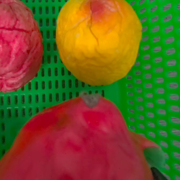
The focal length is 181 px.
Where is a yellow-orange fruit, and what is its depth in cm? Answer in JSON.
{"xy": [99, 38], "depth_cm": 11.5}
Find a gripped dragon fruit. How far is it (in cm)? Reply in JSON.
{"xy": [71, 162], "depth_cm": 6.2}
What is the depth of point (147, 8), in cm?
14.4
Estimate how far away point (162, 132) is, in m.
0.139
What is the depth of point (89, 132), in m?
0.070
